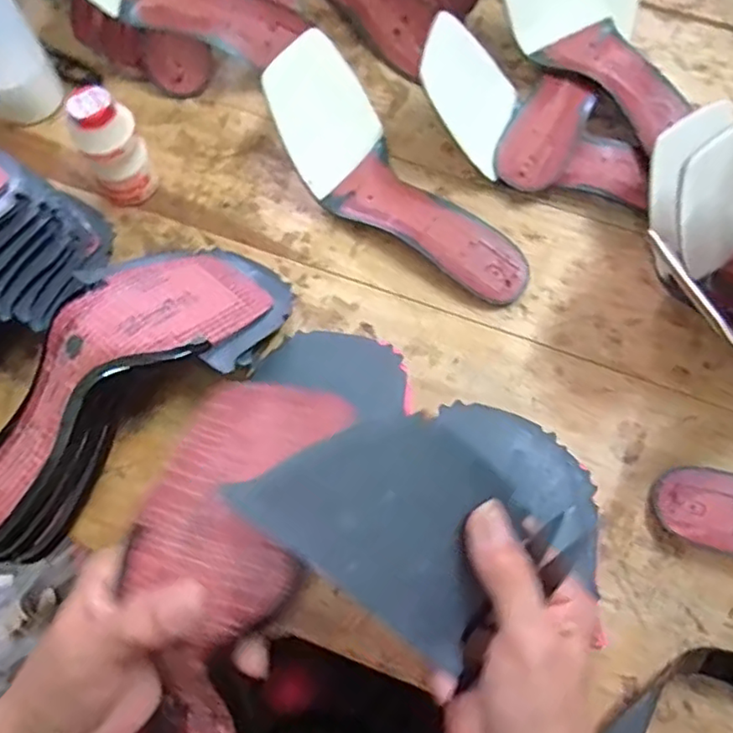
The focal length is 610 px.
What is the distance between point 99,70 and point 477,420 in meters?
0.436

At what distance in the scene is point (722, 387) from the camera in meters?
0.431

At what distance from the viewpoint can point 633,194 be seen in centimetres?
47.9

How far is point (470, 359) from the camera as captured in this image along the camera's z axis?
0.438 meters

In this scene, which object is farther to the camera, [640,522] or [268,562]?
[640,522]

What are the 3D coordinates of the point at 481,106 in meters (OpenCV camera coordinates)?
(0.091, -0.205, 0.483)

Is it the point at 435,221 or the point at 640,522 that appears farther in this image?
the point at 435,221

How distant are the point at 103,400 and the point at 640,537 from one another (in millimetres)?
348

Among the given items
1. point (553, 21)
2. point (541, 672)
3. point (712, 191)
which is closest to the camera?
point (541, 672)

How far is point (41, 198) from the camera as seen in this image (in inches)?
15.41

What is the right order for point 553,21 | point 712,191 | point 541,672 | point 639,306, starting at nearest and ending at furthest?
point 541,672, point 712,191, point 639,306, point 553,21

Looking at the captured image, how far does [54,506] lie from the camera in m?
0.375

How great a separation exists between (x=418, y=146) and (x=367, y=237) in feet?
0.343

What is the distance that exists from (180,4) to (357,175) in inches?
7.70

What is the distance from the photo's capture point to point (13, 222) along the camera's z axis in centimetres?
36.7

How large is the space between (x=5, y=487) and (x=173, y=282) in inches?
6.30

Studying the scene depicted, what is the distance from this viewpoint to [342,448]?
0.876 ft

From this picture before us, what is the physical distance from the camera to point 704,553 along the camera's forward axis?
38.5 cm

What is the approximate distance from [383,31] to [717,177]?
30.5cm

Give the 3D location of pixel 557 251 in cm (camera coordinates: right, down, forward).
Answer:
(14.7, -8.9, 47.2)

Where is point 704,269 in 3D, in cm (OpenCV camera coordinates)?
(22.8, -6.5, 41.3)

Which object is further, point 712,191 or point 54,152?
point 54,152

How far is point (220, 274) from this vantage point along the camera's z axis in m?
0.417
